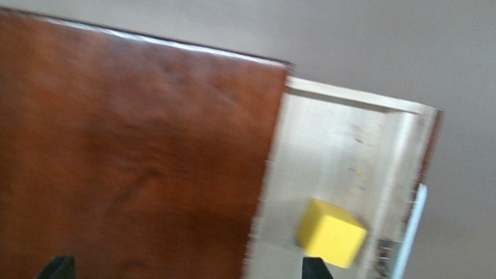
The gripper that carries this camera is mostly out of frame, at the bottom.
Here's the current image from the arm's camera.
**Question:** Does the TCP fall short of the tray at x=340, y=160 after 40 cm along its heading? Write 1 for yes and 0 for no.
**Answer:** 0

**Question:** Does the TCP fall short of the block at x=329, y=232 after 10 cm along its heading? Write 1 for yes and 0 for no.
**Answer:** 1

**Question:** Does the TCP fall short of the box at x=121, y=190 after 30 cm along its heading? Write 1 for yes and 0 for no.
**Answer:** 0

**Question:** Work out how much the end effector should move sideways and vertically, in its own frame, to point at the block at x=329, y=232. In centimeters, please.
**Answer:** 13.0 to the right; 7.0 down

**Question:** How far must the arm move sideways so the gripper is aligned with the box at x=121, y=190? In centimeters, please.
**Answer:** 7.2 to the left

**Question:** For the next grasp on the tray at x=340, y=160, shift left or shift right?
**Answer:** right

